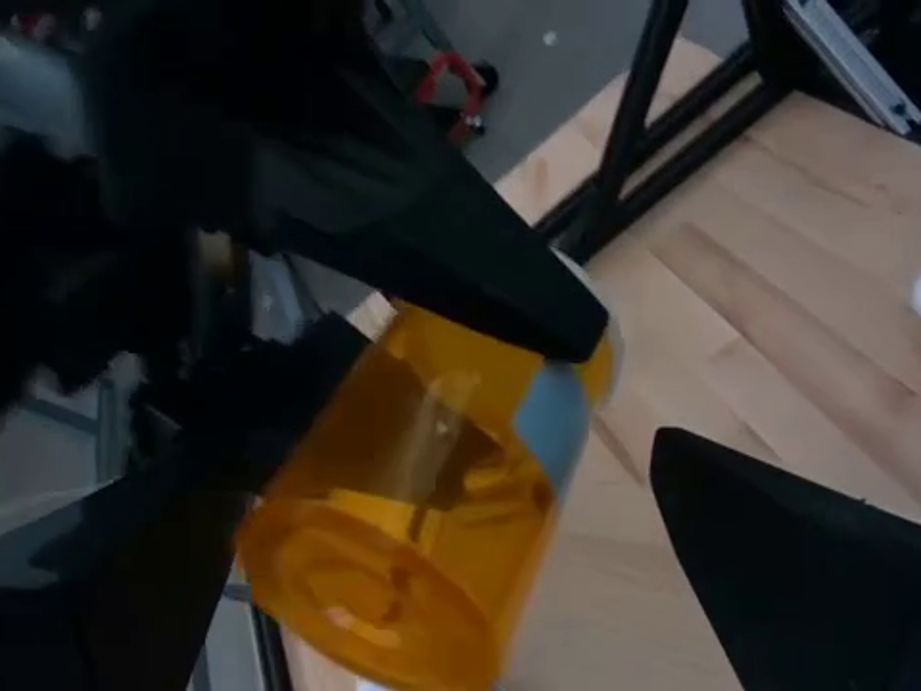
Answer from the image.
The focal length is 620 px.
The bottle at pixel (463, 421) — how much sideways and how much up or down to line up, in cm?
left 0.2, up 1.3

